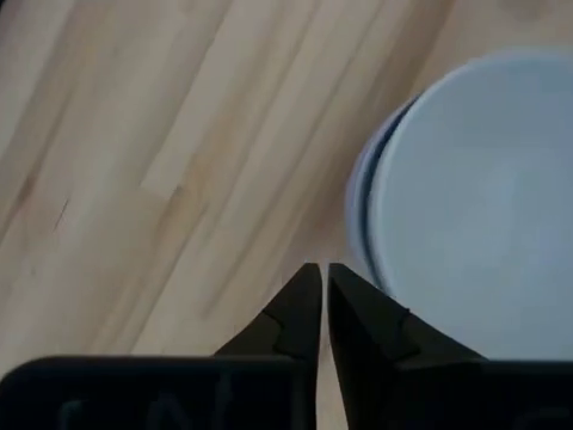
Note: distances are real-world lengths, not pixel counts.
Length of the straight line joining point (193, 25) and point (333, 210)?
=> 16.7 cm
Tell me if point (165, 260) is nearer to the camera than 13 cm. Yes or no?
=> no
Calculate the distance from point (572, 20) to point (165, 260).
=> 38.0 cm
